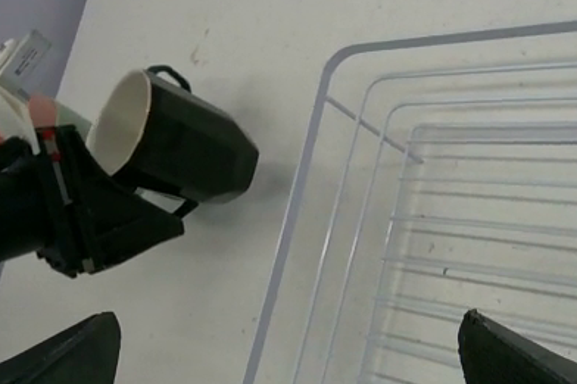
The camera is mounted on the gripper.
The correct sideways move for the gripper to avoid the black handled mug seen at (158, 137) is to the right.
In the image, the dish rack seen at (540, 177) is, relative to the black handled mug seen at (158, 137), on the right.
